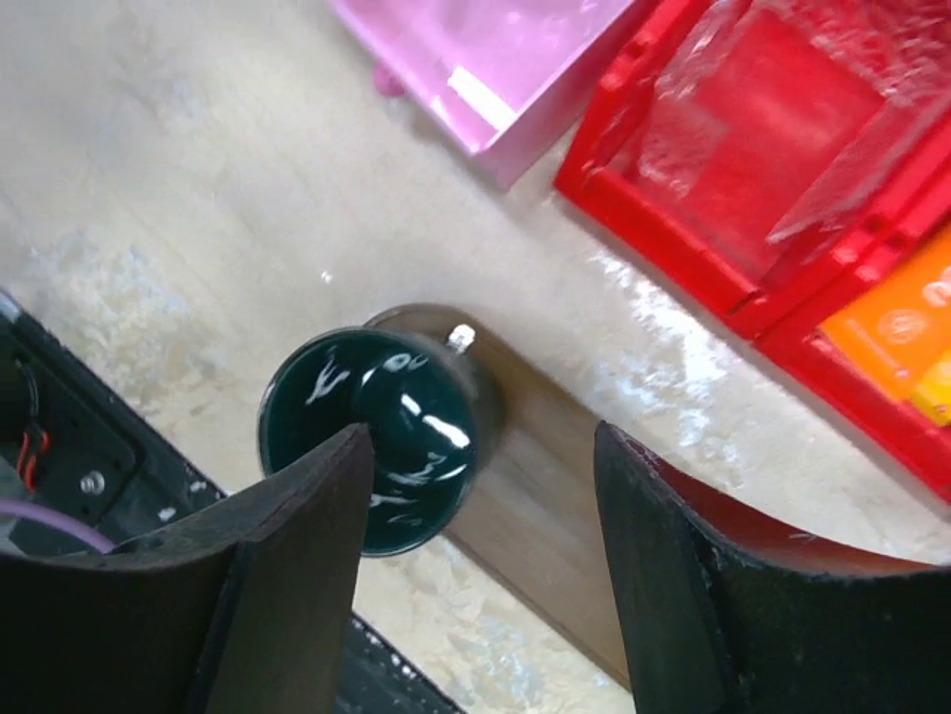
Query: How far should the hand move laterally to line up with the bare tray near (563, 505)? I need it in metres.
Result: 0.040 m right, approximately.
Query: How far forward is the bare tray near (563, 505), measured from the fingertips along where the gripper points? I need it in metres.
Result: Approx. 0.055 m.
